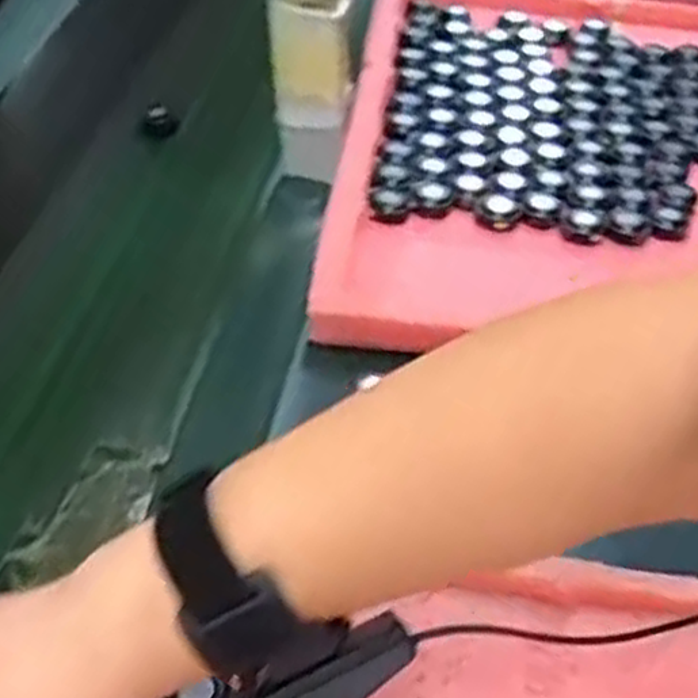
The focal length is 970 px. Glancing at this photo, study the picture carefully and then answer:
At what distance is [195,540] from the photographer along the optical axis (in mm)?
313

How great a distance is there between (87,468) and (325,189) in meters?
0.27

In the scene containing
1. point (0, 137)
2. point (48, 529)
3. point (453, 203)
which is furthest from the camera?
point (0, 137)

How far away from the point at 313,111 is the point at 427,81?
0.16 meters

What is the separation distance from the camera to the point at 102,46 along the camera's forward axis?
1.12 metres

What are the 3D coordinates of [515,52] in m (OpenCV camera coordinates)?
(0.145, -0.250, 0.859)

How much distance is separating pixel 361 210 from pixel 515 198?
0.11 metres

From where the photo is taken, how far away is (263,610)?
0.996 feet

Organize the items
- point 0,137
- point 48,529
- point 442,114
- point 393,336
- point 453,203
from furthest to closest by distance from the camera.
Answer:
point 0,137 → point 442,114 → point 453,203 → point 393,336 → point 48,529

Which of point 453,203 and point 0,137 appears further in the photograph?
point 0,137

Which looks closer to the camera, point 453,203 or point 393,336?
point 393,336

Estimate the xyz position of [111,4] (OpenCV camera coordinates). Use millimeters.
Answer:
(-255, -373, 1179)

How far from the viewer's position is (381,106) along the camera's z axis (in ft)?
2.54

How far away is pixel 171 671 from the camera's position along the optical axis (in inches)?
12.22

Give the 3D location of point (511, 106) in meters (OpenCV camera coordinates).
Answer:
(0.130, -0.189, 0.788)

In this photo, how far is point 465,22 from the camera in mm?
906

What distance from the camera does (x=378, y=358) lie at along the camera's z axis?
1.936 feet

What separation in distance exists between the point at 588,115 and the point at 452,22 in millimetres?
190

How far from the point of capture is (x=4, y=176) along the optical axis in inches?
39.38

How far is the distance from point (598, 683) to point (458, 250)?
32.6cm

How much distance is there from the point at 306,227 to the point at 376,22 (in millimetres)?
282

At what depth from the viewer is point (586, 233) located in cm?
66.4

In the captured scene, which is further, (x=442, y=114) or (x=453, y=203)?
(x=442, y=114)
